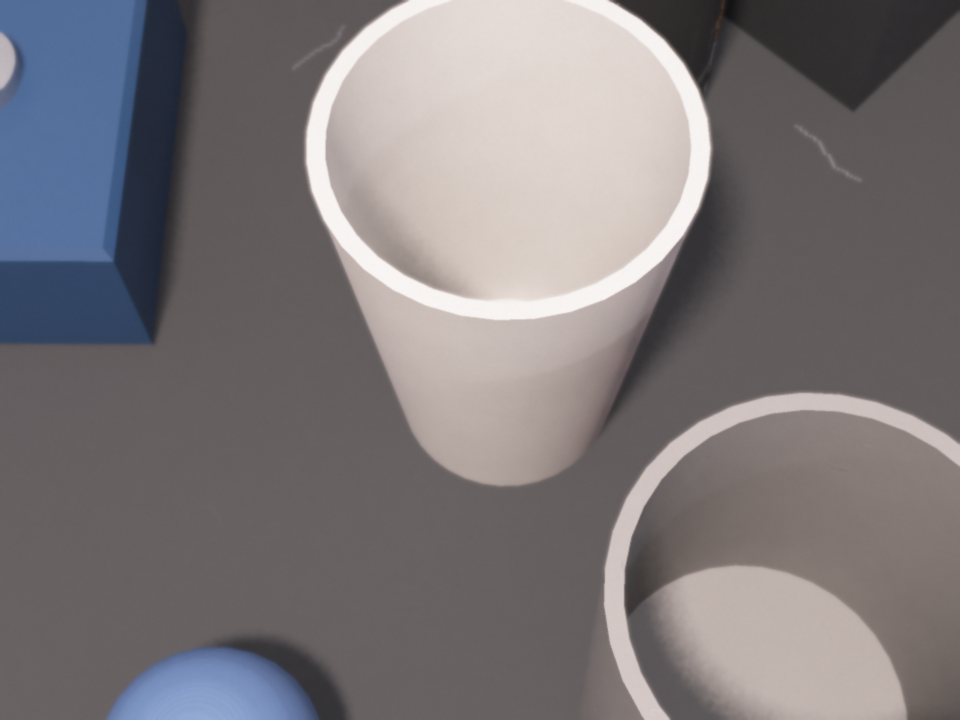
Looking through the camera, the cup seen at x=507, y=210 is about 32.3cm away.
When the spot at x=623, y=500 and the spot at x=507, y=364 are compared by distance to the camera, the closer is the spot at x=507, y=364.
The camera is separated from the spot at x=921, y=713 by 29.9cm.
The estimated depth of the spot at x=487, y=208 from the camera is 32.1cm.
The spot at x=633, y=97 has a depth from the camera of 27.6cm.
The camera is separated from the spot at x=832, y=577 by 31.4cm.
